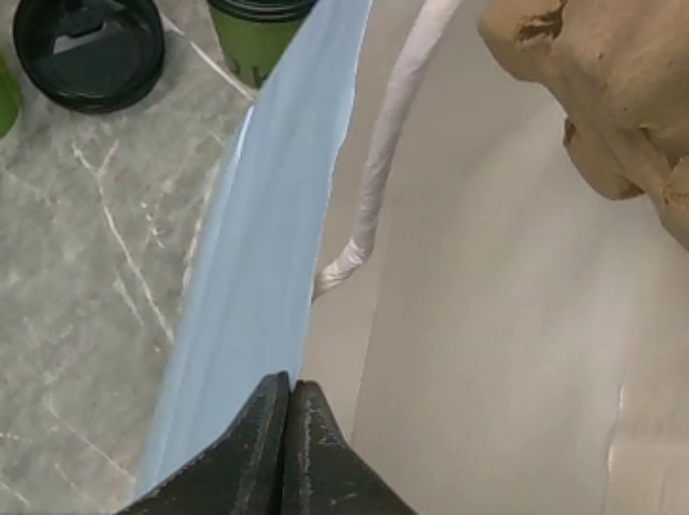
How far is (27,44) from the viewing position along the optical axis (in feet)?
1.559

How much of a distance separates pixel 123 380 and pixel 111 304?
48 mm

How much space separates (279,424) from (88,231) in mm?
386

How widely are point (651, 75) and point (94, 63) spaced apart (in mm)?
428

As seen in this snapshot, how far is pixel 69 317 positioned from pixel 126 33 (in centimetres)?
18.9

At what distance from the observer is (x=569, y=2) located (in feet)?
0.473

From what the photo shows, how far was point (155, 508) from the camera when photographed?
0.081 m

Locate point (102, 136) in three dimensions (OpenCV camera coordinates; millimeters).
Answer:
(-159, -79, 491)

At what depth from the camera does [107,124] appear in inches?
19.46

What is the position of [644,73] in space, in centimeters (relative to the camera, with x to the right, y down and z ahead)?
(4.8, -3.0, 12.4)

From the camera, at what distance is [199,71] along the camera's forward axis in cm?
51.3

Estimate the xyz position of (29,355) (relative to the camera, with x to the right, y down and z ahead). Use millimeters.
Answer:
(-189, 59, 438)

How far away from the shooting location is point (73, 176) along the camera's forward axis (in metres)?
0.480

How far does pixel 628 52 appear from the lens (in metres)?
0.125

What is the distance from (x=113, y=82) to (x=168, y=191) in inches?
3.07

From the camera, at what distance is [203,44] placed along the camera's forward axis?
0.520 meters

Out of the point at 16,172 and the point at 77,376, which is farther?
the point at 16,172

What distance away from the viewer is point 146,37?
0.493 metres

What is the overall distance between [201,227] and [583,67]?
0.363 m
